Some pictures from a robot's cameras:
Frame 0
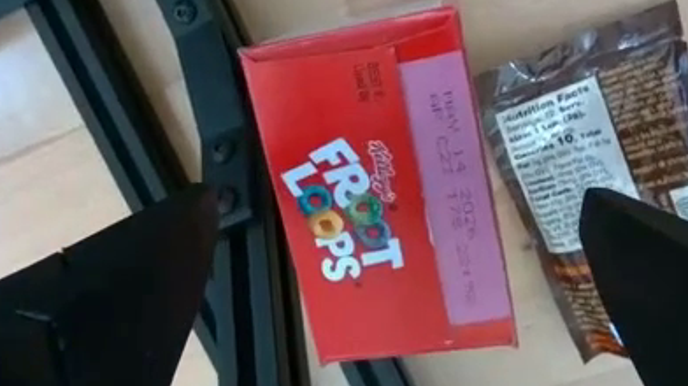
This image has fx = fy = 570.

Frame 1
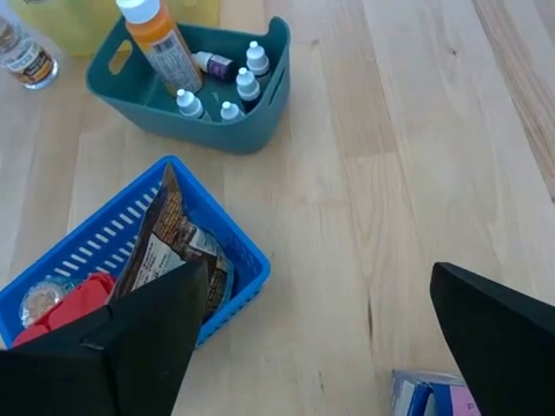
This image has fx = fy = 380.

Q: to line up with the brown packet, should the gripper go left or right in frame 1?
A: Left.
